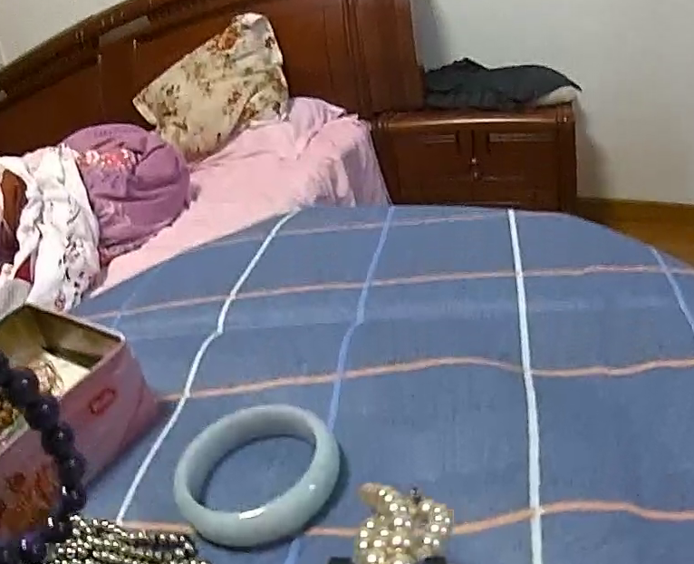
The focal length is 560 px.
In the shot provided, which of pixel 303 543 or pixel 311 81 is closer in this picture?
pixel 303 543

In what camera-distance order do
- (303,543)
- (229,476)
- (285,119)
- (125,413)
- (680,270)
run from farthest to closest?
(285,119)
(680,270)
(125,413)
(229,476)
(303,543)

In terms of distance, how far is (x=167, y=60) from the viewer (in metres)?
1.68

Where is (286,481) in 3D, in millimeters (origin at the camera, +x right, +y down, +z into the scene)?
(-26, 83, 224)

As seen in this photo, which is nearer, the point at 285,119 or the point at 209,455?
the point at 209,455

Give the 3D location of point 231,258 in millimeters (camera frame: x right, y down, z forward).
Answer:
(-87, -20, 418)

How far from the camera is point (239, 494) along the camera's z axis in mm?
221

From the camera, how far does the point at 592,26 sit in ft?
4.92

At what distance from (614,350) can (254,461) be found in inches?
7.08

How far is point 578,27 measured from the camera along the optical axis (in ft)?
4.98

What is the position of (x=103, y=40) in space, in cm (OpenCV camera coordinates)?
(-88.3, -95.4, 180.1)

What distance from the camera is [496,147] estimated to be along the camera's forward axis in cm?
139.4

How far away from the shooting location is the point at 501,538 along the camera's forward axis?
0.17 meters

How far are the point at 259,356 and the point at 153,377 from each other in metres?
0.07

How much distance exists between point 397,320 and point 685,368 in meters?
0.15

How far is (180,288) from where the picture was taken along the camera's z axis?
1.295 ft

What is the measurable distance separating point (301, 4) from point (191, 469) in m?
1.60

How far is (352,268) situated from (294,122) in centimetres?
118.0

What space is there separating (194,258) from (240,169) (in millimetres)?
942

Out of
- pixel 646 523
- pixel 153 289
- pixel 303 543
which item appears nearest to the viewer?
pixel 646 523

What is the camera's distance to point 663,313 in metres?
0.26

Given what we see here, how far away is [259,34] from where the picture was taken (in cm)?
151.7
